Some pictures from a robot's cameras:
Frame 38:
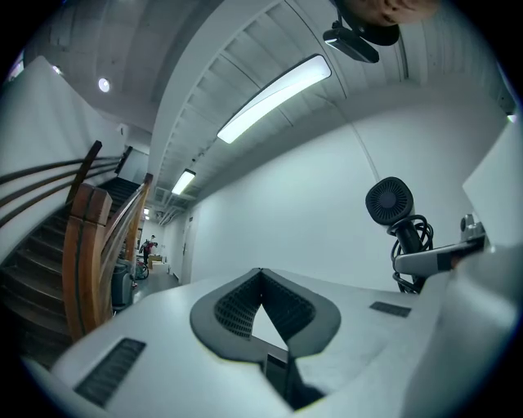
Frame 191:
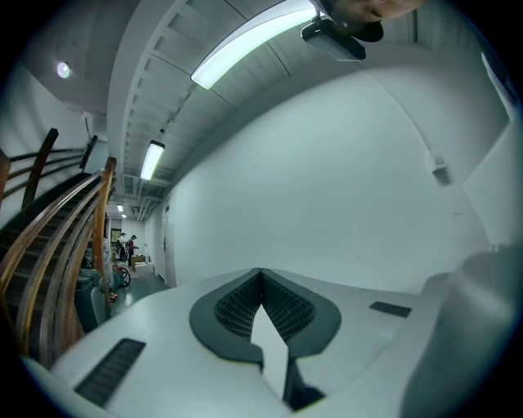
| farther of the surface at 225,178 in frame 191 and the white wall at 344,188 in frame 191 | surface at 225,178 in frame 191 |
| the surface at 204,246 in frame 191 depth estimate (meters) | 1.3 |
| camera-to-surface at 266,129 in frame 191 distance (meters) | 1.0 |
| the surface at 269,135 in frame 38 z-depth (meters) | 1.6 |
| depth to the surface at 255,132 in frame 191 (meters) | 1.0 |
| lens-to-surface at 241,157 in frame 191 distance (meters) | 1.1 |
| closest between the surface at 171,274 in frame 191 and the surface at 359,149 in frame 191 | surface at 359,149 in frame 191 |
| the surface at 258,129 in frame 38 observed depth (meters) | 1.5 |
